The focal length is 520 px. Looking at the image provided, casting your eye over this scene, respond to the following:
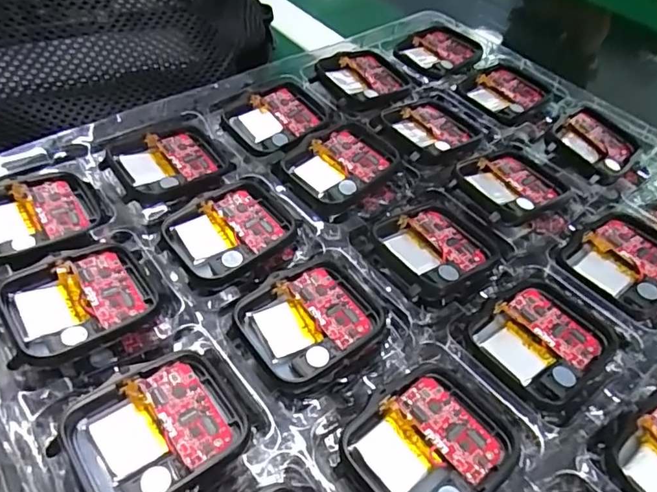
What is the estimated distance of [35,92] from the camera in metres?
0.274

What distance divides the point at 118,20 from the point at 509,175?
22.2 cm

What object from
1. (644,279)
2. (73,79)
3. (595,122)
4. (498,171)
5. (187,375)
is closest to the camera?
(187,375)

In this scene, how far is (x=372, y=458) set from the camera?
141 millimetres

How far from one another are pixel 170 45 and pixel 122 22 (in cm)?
2.8

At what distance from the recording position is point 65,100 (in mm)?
282

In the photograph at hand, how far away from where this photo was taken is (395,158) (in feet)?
0.717

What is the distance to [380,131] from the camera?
0.233 metres

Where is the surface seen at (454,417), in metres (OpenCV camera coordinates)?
(0.036, 0.050, 0.151)

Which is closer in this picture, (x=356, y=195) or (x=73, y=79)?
(x=356, y=195)

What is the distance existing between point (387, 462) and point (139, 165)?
0.151 metres

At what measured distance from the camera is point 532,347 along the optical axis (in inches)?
6.77

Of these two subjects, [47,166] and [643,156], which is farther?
[643,156]

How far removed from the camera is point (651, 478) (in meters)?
0.144

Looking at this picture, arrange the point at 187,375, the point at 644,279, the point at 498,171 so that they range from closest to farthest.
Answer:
the point at 187,375 → the point at 644,279 → the point at 498,171

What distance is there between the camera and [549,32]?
0.923 m

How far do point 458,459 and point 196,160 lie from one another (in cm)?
15.5

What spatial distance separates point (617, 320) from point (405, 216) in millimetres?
82

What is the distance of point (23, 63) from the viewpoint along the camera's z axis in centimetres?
26.6

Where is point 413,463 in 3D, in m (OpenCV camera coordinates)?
(0.023, 0.059, 0.143)

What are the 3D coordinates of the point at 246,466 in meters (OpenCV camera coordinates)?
(-0.022, 0.058, 0.137)

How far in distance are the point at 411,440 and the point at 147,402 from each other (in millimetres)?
75

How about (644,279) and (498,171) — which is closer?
(644,279)
